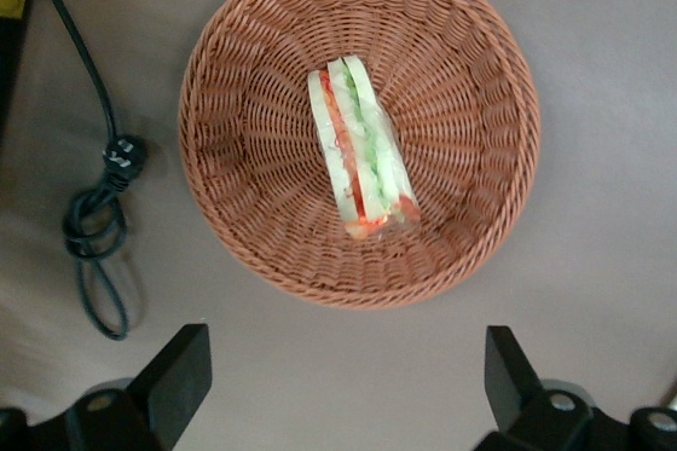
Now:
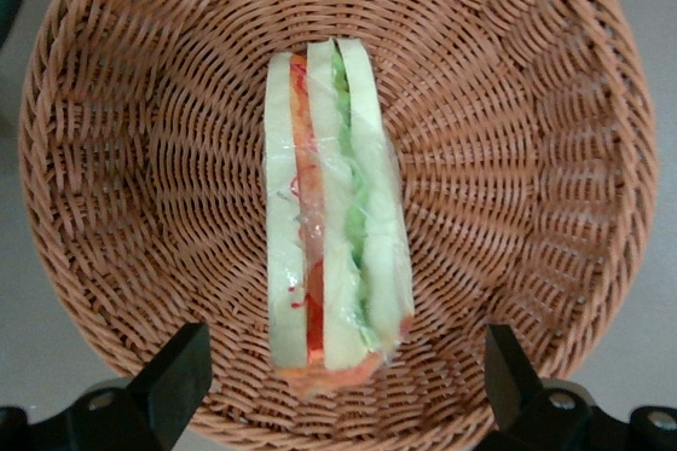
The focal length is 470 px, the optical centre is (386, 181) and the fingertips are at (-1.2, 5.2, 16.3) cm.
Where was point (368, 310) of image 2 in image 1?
[382, 192]
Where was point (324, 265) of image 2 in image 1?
[358, 175]
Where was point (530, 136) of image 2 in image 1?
[469, 90]
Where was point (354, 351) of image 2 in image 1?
[380, 212]
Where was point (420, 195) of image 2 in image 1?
[410, 138]
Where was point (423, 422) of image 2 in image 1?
[436, 271]
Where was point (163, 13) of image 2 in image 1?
[241, 62]
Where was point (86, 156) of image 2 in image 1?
[214, 153]
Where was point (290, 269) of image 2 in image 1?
[342, 180]
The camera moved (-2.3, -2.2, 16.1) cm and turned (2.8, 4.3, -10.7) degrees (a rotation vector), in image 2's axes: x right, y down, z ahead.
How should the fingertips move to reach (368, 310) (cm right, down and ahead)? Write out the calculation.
Match in image 1: (382, 192)
Lens distortion: small
With the camera's turn undone = (382, 192) rotated by (-2.8, -4.3, 10.7) degrees = (343, 211)
Parallax in y = 211 − 310 = -99 px
Pixels from centre = 211 − 181 = 30 px
Depth = (focal length × move down − pixels from centre × move ahead) / parallax = (470 × (-2.2) − 30 × 16.1) / (-99) = (-1034 − 483) / (-99) = -1517 / (-99) = 15.3 cm
Right of the camera = (x − centre x) × depth / focal length = (368 − 386) × 15.3 / 470 = -0.6 cm
Down from the camera = (y − centre y) × depth / focal length = (310 − 181) × 15.3 / 470 = 4.2 cm
From the fingertips = (right, down, depth) − fingertips = (-0.6, 4.2, 15.3) − (-1.2, 5.2, 16.3) = (0.6, -1.0, -1.0) cm
Is that point where the fingertips would close? maybe
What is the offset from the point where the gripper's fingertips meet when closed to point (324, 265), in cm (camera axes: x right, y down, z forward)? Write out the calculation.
Match in image 1: (358, 175)
Lens distortion: small
With the camera's turn undone = (358, 175) rotated by (-2.8, -4.3, 10.7) degrees = (322, 189)
Parallax in y = 189 − 265 = -76 px
Pixels from centre = 189 − 181 = 8 px
Depth = (focal length × move down − pixels from centre × move ahead) / parallax = (470 × (-2.2) − 8 × 16.1) / (-76) = (-1034 − 128.8) / (-76) = -1162.8 / (-76) = 15.3 cm
Right of the camera = (x − centre x) × depth / focal length = (324 − 386) × 15.3 / 470 = -2.0 cm
Down from the camera = (y − centre y) × depth / focal length = (265 − 181) × 15.3 / 470 = 2.7 cm
From the fingertips = (right, down, depth) − fingertips = (-2.0, 2.7, 15.3) − (-1.2, 5.2, 16.3) = (-0.8, -2.5, -1.0) cm
Is that point where the fingertips would close? no
